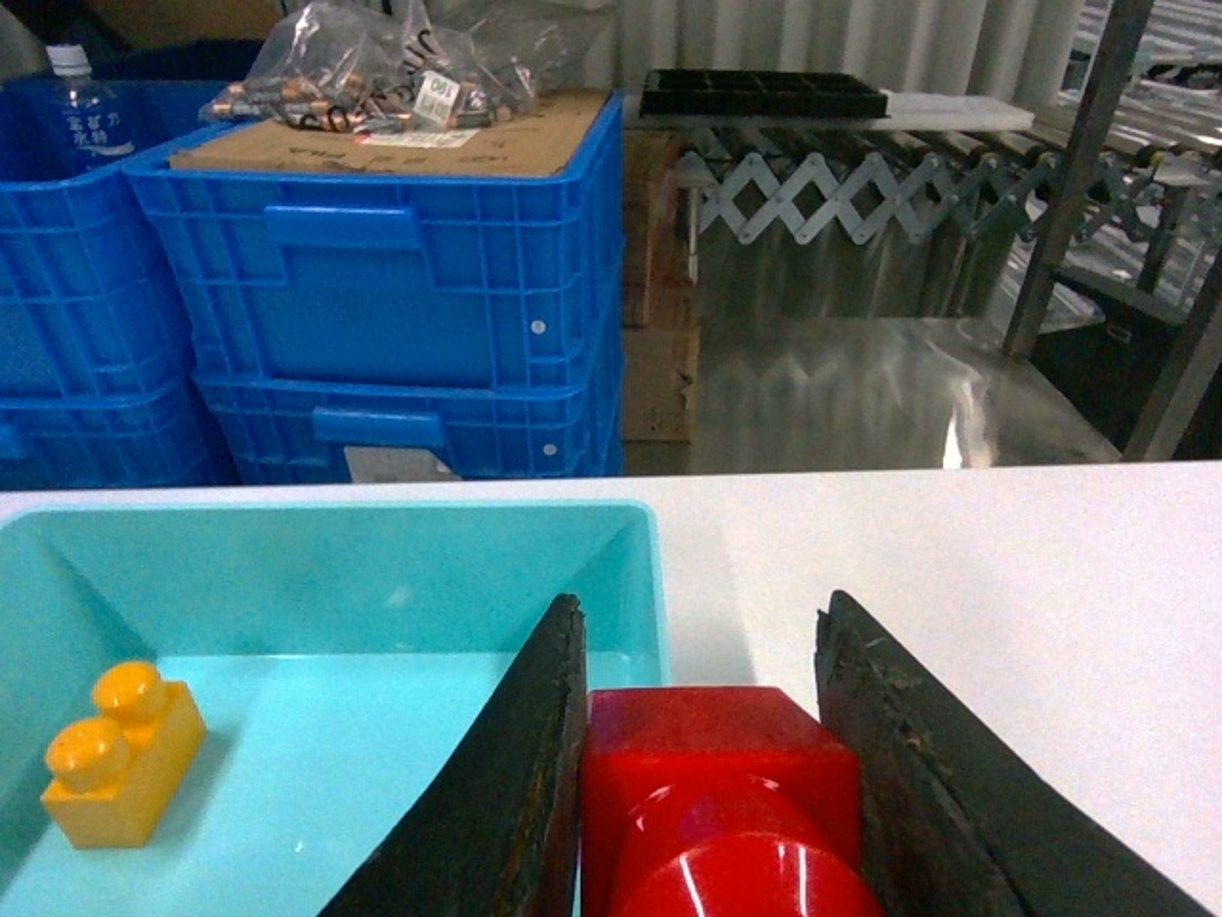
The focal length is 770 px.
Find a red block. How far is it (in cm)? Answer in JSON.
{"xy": [718, 774], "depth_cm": 7.8}
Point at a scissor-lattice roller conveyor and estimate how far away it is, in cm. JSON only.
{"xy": [860, 182], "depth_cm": 138.8}
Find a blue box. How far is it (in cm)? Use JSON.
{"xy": [650, 574], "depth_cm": 34.3}
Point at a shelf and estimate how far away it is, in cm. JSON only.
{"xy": [1081, 182], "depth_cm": 115.7}
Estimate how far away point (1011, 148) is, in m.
1.435
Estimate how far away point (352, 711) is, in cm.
39.3
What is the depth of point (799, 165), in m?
1.371
